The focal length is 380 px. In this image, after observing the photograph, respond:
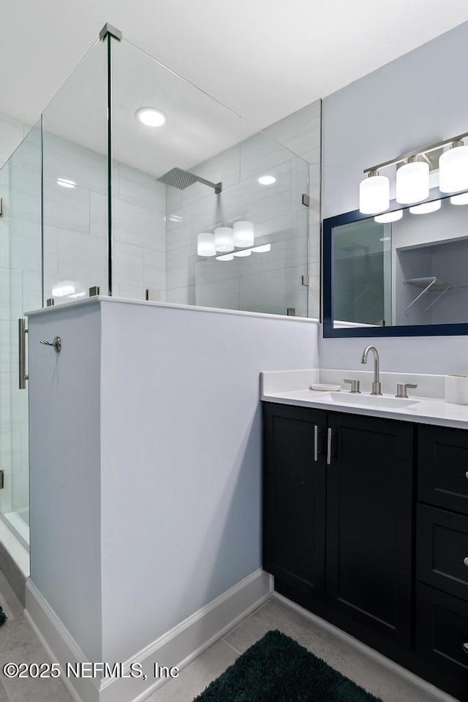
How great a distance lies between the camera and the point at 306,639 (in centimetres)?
144

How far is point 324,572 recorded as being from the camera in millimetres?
1437

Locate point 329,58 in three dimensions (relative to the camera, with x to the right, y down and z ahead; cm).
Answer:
(46, -140, 182)

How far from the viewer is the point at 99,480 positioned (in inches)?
43.4

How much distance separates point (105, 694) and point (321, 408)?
3.61ft

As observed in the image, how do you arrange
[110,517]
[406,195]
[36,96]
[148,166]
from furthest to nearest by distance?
1. [36,96]
2. [406,195]
3. [148,166]
4. [110,517]

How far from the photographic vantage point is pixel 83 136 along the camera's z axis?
1331mm

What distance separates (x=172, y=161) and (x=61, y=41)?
904 millimetres

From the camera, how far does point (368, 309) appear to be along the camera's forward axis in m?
1.88

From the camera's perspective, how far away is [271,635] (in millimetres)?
1445

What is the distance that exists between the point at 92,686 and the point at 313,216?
217 centimetres

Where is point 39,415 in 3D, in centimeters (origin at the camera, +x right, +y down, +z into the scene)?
(-76, 25, 149)

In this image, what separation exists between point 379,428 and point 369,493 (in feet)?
0.76

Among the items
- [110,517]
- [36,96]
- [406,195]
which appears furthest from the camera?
[36,96]

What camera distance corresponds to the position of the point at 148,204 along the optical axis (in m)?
1.41

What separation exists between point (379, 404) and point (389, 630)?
0.80 meters

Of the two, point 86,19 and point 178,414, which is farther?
point 86,19

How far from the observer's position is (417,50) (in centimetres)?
173

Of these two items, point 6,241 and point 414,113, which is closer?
point 414,113

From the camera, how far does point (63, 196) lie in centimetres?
146

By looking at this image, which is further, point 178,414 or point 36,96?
point 36,96

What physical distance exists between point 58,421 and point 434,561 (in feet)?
4.27

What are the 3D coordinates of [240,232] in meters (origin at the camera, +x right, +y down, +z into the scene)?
(0.03, -0.54, 1.74)
